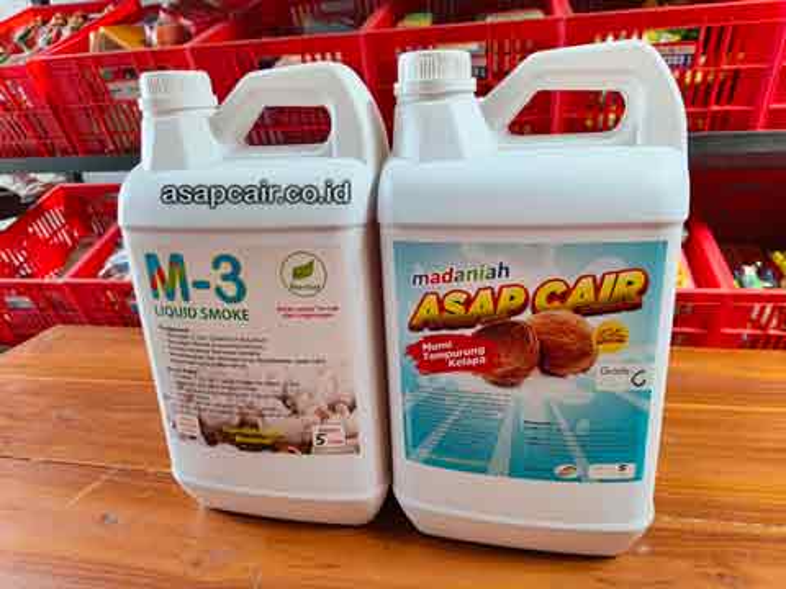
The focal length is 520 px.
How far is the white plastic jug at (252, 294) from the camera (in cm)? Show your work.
Edges: (255, 71), (258, 517)
Physical size ≈ 33.4 cm
Apparent size = √((258 - 255)² + (517 - 71)²) = 446 px
Distance = focal length · physical size / apparent size = 520 · 33.4 / 446 = 38.9 cm
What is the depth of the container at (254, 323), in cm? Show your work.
Edges: (257, 71), (260, 517)
Physical size ≈ 33.4 cm
Apparent size = √((260 - 257)² + (517 - 71)²) = 446 px
Distance = focal length · physical size / apparent size = 520 · 33.4 / 446 = 38.9 cm
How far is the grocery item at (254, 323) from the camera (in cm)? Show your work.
Edges: (257, 71), (260, 517)
Physical size ≈ 33.4 cm
Apparent size = √((260 - 257)² + (517 - 71)²) = 446 px
Distance = focal length · physical size / apparent size = 520 · 33.4 / 446 = 38.9 cm
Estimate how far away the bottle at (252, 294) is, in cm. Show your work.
Edges: (255, 71), (258, 517)
Physical size ≈ 33.4 cm
Apparent size = √((258 - 255)² + (517 - 71)²) = 446 px
Distance = focal length · physical size / apparent size = 520 · 33.4 / 446 = 38.9 cm
